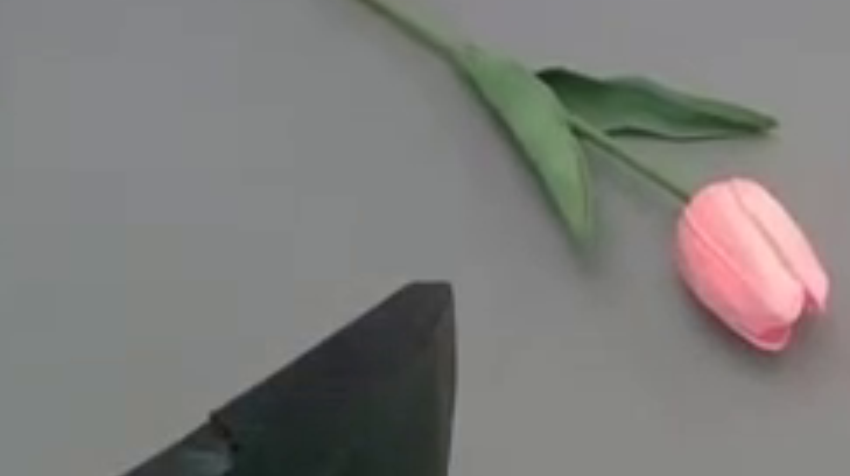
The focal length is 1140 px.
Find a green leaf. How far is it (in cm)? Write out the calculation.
Pixel: (624, 106)
Opposite edges: (558, 97), (773, 125)
Apparent size = √((773 - 558)² + (125 - 97)²) = 217 px
True size ≈ 7.0 cm
Depth = focal length · true size / apparent size = 1140 · 7.0 / 217 = 36.8 cm
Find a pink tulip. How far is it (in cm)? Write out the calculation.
Pixel: (750, 264)
Opposite edges: (689, 202), (803, 315)
Apparent size = √((803 - 689)² + (315 - 202)²) = 161 px
True size ≈ 4.4 cm
Depth = focal length · true size / apparent size = 1140 · 4.4 / 161 = 31.2 cm
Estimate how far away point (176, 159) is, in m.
0.39
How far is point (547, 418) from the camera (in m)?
0.31
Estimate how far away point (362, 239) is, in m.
0.35
